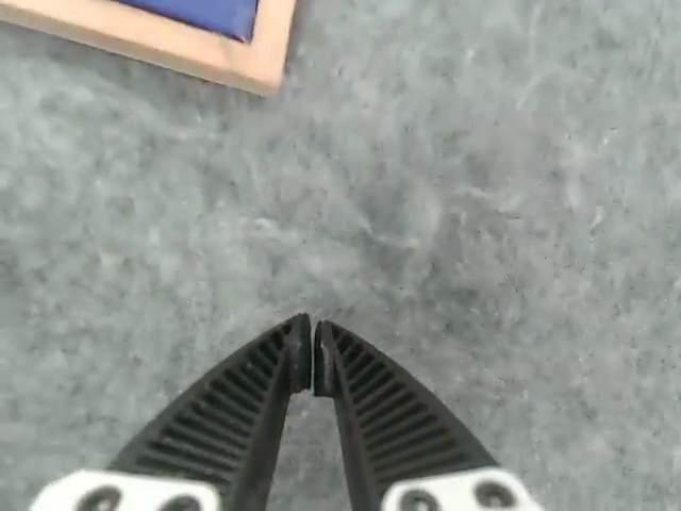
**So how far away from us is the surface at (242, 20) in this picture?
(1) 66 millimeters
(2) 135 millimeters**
2

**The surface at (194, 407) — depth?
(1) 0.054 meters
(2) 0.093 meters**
2

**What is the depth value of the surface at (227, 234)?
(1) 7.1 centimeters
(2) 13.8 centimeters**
2

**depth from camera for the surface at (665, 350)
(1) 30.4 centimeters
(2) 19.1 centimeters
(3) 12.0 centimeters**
2

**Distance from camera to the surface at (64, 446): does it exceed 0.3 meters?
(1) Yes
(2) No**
2

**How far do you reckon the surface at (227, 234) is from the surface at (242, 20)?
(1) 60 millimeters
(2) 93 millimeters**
1

